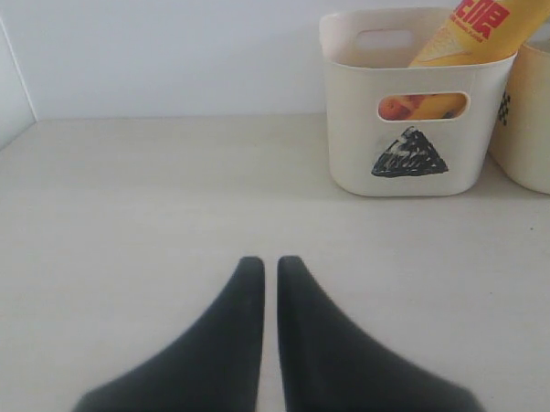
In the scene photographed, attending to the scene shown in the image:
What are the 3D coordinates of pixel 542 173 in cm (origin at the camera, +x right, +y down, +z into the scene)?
(26.8, -3.3, 45.5)

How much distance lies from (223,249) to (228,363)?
0.365m

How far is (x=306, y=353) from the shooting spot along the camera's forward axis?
0.071m

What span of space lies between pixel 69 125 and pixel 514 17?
614 mm

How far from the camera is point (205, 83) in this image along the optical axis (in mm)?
666

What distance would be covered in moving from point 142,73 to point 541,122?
52.0 cm

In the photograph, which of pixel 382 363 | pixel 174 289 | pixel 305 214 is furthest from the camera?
pixel 305 214

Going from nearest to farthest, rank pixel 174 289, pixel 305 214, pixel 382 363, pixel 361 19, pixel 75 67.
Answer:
pixel 382 363 → pixel 174 289 → pixel 305 214 → pixel 361 19 → pixel 75 67

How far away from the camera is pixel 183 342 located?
76 mm

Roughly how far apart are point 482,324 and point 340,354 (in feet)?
1.032

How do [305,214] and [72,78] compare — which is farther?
[72,78]

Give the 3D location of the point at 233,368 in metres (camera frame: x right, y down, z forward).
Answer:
(-0.006, 0.023, 0.065)

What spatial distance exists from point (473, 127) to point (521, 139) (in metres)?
0.065

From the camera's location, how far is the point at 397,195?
48.7 cm

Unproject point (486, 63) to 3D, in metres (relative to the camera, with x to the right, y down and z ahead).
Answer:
(0.189, -0.128, 0.401)

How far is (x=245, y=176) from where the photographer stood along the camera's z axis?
54.1 centimetres

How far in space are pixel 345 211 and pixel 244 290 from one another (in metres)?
0.383

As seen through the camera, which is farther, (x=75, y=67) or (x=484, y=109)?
(x=75, y=67)

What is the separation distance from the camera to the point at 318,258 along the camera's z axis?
0.411 metres

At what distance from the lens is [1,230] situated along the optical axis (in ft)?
1.554

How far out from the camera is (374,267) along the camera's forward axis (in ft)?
1.311

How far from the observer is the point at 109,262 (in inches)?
16.63

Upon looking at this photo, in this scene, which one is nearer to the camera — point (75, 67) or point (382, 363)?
point (382, 363)
